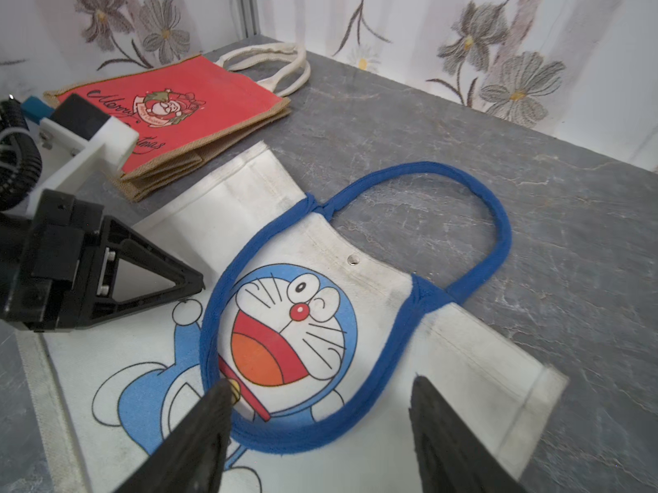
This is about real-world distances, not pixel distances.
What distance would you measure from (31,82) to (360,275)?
0.599 metres

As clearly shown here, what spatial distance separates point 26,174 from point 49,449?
0.540 ft

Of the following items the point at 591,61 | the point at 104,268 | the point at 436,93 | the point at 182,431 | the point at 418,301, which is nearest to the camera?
the point at 182,431

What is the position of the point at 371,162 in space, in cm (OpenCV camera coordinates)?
(5.6, -10.4, 37.1)

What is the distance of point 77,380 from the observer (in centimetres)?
19.8

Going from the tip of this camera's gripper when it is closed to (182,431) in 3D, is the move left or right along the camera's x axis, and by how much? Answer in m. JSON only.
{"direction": "left", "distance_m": 0.033}

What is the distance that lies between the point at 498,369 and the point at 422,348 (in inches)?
2.06

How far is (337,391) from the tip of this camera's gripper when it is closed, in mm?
119

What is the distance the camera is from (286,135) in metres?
0.402

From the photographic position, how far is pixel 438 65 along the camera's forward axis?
484 mm

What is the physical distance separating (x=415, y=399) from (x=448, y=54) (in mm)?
539

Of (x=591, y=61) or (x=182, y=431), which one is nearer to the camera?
(x=182, y=431)

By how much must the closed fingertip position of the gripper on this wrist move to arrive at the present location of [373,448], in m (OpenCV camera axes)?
(0.032, 0.074, 0.089)

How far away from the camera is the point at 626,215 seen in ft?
1.092

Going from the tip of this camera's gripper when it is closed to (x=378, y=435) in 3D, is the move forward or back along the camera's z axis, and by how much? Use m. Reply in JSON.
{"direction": "forward", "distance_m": 0.094}

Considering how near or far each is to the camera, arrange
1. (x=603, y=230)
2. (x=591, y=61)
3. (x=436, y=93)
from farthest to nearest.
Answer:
(x=436, y=93)
(x=591, y=61)
(x=603, y=230)

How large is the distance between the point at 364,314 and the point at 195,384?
139 millimetres

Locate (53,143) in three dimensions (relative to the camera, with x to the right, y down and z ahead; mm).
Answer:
(-185, -64, 176)

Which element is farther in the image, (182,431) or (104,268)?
(104,268)

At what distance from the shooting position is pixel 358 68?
0.554 m

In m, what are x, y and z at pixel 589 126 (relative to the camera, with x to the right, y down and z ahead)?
(0.378, -0.163, 0.416)

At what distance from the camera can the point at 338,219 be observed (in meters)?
0.309

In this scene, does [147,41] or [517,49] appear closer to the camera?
[517,49]

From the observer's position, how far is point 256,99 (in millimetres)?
420

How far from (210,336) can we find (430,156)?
0.340 metres

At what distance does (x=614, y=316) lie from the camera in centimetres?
25.6

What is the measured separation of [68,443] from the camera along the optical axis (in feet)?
0.581
